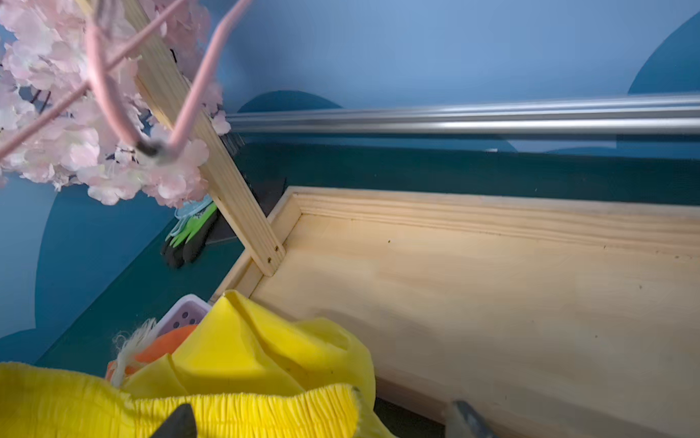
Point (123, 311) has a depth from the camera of 58.1 cm.
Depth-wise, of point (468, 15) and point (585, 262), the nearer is point (585, 262).
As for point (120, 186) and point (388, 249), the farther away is point (388, 249).
